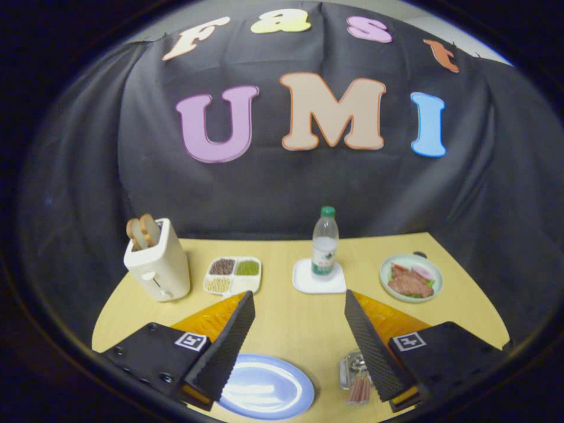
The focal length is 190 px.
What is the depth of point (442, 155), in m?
0.566
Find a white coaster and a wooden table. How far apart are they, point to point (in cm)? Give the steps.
White coaster: at (318, 286), depth ≈ 45.7 cm
Wooden table: at (302, 329), depth ≈ 34.1 cm
Gap in the image plane ≈ 7.9 cm
Depth gap = 45.7 - 34.1 = 11.6 cm
Straight-line distance = √(gap in the image plane² + depth gap²) = √(7.9² + 11.6²) = 14.0 cm
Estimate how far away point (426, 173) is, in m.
0.605
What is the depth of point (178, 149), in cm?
51.2
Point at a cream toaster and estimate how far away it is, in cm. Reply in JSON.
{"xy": [157, 267], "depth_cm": 30.5}
